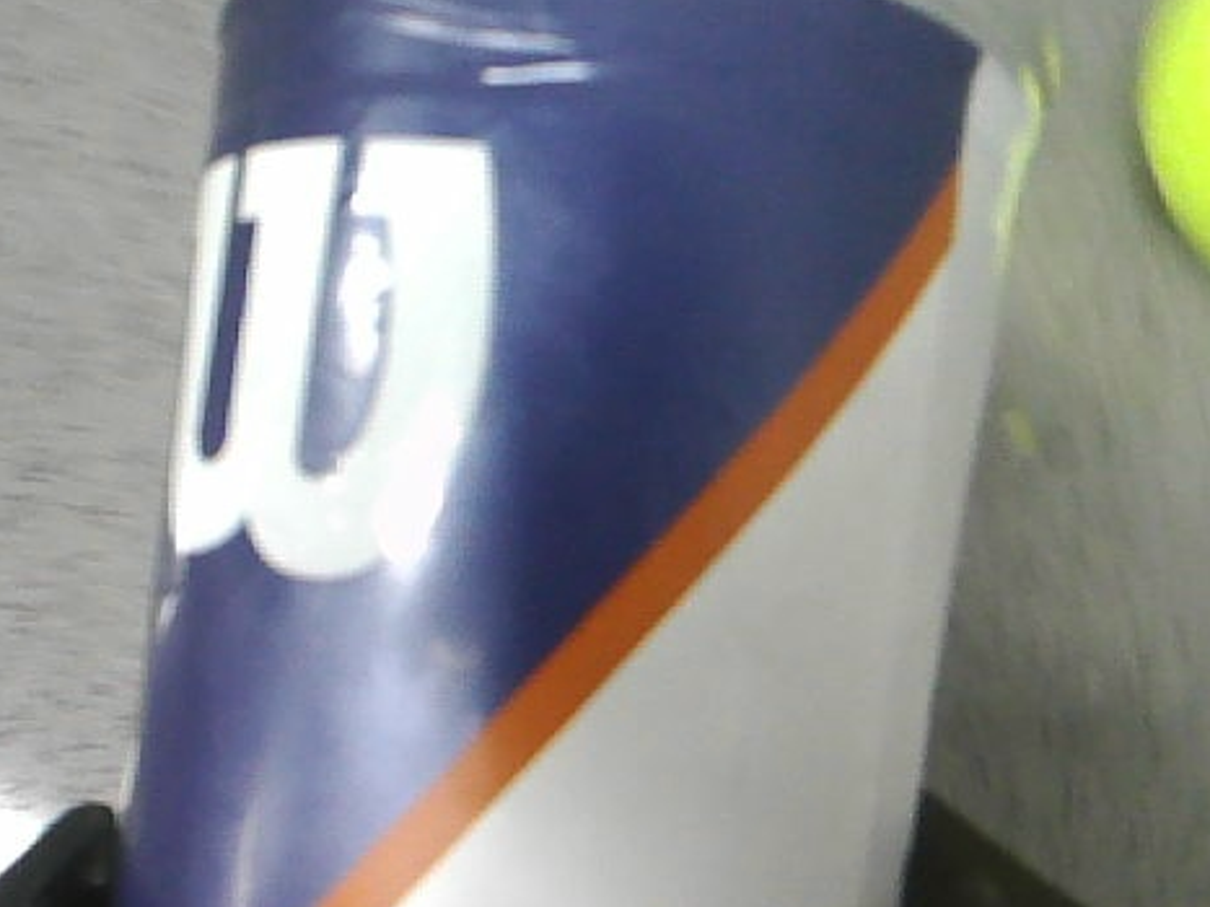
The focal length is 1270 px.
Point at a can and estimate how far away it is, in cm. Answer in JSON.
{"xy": [594, 281], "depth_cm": 8.3}
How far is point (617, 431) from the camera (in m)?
0.084
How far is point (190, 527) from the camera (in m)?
0.094
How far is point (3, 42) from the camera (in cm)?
27.4
